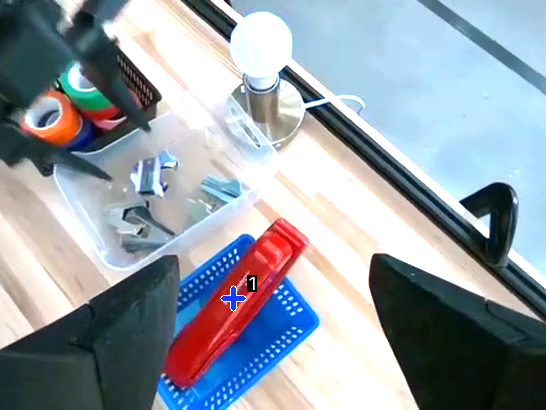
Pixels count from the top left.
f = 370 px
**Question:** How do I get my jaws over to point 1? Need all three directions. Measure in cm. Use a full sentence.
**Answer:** Using the gripper's own axes, the move from the fingertips to point 1 is 2 centimeters left, 13 centimeters down and 16 centimeters forward.

